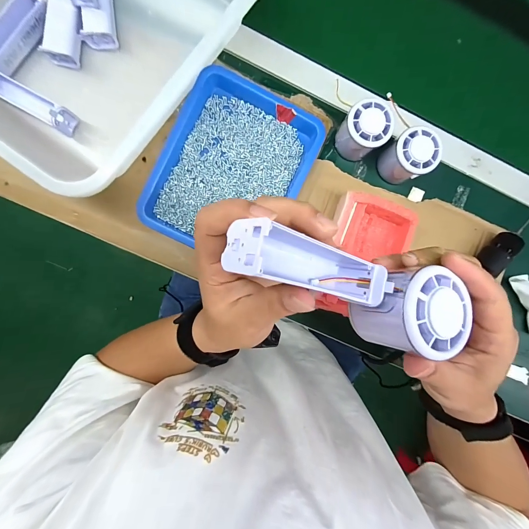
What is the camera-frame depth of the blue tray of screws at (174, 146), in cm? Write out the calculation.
Opposite edges: (268, 91), (190, 247)
Physical span across the view ≈ 22.8 cm
Span in the image = sqrt((268 - 190)^2 + (247 - 91)^2) = 174 px
Focal length ≈ 270 px
Distance = focal length * physical span / span in the image = 270 * 22.8 / 174 = 35.4 cm
